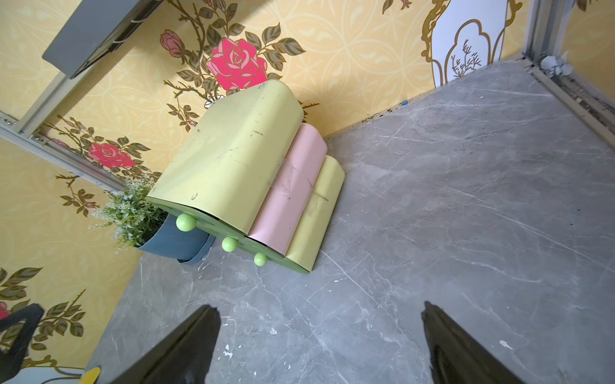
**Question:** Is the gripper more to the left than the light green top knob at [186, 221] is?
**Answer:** nope

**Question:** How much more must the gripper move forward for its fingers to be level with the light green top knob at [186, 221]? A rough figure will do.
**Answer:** 21 centimeters

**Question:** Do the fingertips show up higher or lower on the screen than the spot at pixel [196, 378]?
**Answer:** higher

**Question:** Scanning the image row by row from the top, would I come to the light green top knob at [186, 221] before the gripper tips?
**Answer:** yep

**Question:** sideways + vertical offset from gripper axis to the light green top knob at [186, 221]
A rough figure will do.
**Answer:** 19 centimeters to the left; 9 centimeters down

